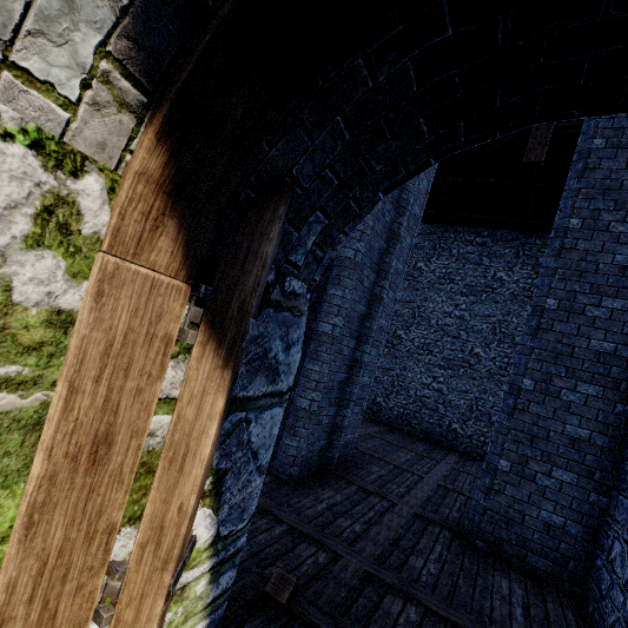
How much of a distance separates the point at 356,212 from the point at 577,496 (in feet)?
21.8

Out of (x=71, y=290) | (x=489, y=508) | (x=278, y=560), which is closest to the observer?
(x=71, y=290)

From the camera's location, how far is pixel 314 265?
235 centimetres

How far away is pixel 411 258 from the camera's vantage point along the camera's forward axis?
18.9 meters

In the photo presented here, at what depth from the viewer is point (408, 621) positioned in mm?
3933

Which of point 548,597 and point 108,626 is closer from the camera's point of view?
point 108,626

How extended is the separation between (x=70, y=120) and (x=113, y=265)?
1.38 ft

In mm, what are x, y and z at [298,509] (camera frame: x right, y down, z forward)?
(-254, 3157, 5868)

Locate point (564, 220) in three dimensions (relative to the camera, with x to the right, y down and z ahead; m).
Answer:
(4.56, -1.67, 7.17)

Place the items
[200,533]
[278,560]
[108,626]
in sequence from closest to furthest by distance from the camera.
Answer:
[108,626] < [200,533] < [278,560]

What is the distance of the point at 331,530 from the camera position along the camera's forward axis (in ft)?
18.0

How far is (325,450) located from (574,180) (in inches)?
281

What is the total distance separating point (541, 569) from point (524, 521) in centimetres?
75

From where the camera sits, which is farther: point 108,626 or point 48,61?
point 108,626

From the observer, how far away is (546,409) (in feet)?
21.7

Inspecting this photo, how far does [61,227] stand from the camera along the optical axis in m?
1.10

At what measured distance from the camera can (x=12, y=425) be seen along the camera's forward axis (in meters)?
1.08

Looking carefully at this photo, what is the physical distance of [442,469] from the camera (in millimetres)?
11642

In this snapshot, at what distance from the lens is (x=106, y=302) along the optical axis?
125 cm

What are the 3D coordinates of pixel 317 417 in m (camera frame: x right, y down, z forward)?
(0.06, 2.08, 7.39)

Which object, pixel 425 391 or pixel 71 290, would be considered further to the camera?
pixel 425 391

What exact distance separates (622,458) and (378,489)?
4.24 meters

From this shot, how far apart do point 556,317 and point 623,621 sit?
4.39m
